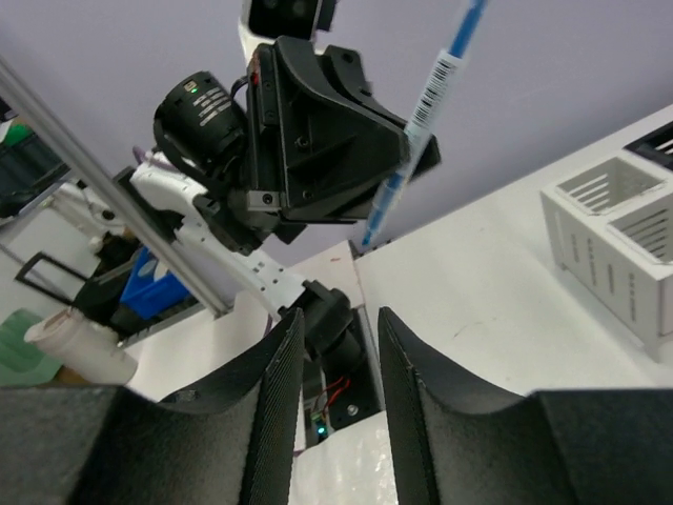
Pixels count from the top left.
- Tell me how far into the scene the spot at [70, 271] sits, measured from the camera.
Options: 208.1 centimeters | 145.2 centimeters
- 208.1 centimeters
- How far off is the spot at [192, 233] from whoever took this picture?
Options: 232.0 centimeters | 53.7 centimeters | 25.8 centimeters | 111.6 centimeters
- 53.7 centimeters
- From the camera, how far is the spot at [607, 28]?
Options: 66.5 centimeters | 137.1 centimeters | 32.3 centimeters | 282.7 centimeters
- 66.5 centimeters
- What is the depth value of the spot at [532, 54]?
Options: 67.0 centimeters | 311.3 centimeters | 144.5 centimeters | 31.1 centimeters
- 67.0 centimeters
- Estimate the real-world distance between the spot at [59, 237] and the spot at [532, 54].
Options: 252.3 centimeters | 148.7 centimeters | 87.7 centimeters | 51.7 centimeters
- 252.3 centimeters
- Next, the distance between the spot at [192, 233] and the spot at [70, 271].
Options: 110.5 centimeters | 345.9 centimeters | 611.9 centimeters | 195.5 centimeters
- 195.5 centimeters
